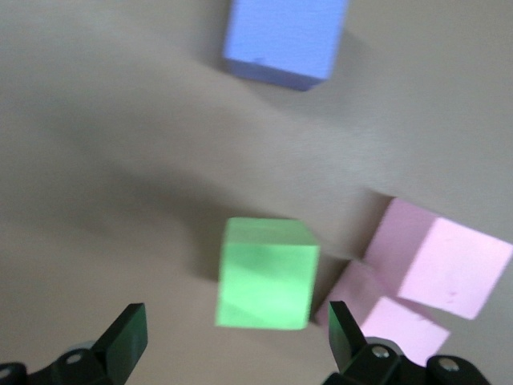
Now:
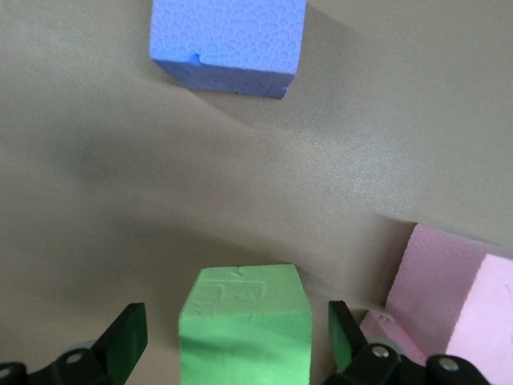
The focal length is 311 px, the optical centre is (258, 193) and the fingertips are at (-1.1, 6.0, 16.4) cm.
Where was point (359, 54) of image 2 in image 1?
[368, 63]
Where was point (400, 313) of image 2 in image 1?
[373, 261]
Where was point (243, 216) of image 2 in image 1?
[264, 181]
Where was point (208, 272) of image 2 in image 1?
[236, 220]
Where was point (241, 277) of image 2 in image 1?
[262, 225]
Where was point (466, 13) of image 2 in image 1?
[449, 41]
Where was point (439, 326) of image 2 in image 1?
[399, 269]
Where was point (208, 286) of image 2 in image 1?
[238, 228]
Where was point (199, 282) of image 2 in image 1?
[231, 226]
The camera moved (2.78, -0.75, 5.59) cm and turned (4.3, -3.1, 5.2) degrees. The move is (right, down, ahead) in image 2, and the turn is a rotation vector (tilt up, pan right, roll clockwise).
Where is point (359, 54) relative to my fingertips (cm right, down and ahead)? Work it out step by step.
Same point in image 1: (368, 63)
Lens distortion: small
Without the rotation = (368, 63) rotated by (-4.3, 3.1, -5.2) degrees = (373, 77)
Parallax in y = 77 - 54 = 23 px
Pixels from centre = 77 - 193 = -116 px
Depth = (focal length * move down - pixels from centre * move ahead) / parallax = (311 * (-0.75) - (-116) * 5.59) / 23 = (-233.25 - (-648.44)) / 23 = 415.19 / 23 = 18.1 cm
Right of the camera ~ 5.9 cm
Down from the camera ~ -8.2 cm
Offset = (right, down, depth) - fingertips = (5.9, -8.2, 18.1) - (-1.1, 6.0, 16.4) = (7.0, -14.2, 1.7) cm
If I closed now, would that point be between the fingertips? no
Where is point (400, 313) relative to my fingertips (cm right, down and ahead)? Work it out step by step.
Same point in image 1: (373, 261)
Lens distortion: small
Without the rotation = (373, 261) rotated by (-4.3, 3.1, -5.2) degrees = (402, 276)
Parallax in y = 276 - 313 = -37 px
Pixels from centre = 276 - 193 = 83 px
Depth = (focal length * move down - pixels from centre * move ahead) / parallax = (311 * (-0.75) - 83 * 5.59) / (-37) = (-233.25 - 463.97) / (-37) = -697.22 / (-37) = 18.8 cm
Right of the camera = (x - centre x) * depth / focal length = (400 - 258) * 18.8 / 311 = 8.6 cm
Down from the camera = (y - centre y) * depth / focal length = (313 - 193) * 18.8 / 311 = 7.3 cm
Offset = (right, down, depth) - fingertips = (8.6, 7.3, 18.8) - (-1.1, 6.0, 16.4) = (9.7, 1.3, 2.4) cm
If I closed now, would that point be between the fingertips? no
